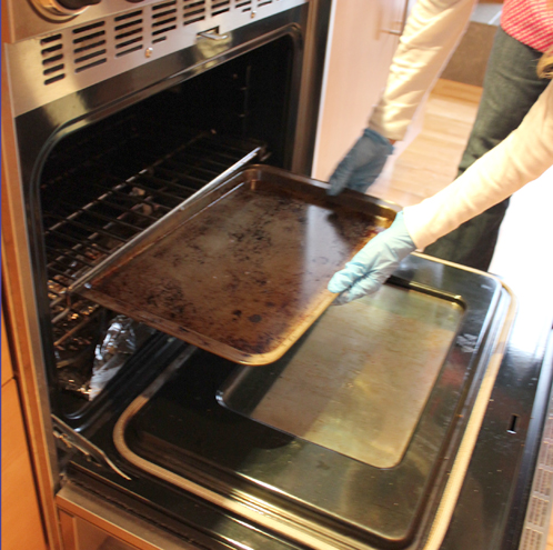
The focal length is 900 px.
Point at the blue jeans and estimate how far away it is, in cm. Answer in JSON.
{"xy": [489, 132], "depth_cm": 195.0}
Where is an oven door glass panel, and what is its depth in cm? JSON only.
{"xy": [354, 377], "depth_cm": 152.9}
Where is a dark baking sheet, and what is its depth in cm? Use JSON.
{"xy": [241, 262], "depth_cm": 153.4}
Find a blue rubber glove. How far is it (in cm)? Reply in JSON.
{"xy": [373, 263], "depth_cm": 149.2}
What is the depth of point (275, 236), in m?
1.60
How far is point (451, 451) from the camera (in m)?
1.38
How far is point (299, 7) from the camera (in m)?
1.60
